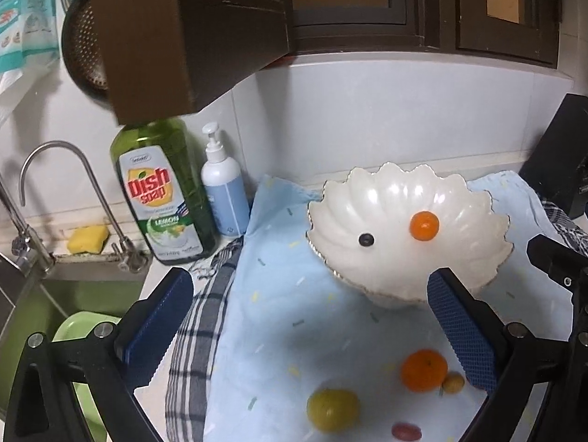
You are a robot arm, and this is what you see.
If you walked around to the far side and faced the camera, would the blueberry be on your left or right relative to the dish soap bottle seen at <165, 193>?
[a] left [b] right
Answer:
a
Which of the blueberry or the green-yellow fruit seen at <332, 410> would a ball rolled straight from the camera at constant speed hit first, if aimed at each in turn?
[a] the green-yellow fruit [b] the blueberry
Answer:
a
With x set to the green-yellow fruit seen at <332, 410>'s center column, would img[:, :x] contain the mandarin seen at <424, 370>'s center?
[a] no [b] yes
Answer:
a
Is less or more of the small yellow fruit seen at <453, 383> found on the photo's left half than on its right half?
[a] less [b] more
Answer:
a
If you scanned the image starting at its right edge, which would you reach last, the blueberry or the pump bottle seen at <225, 188>?
[a] the blueberry [b] the pump bottle
Answer:
b
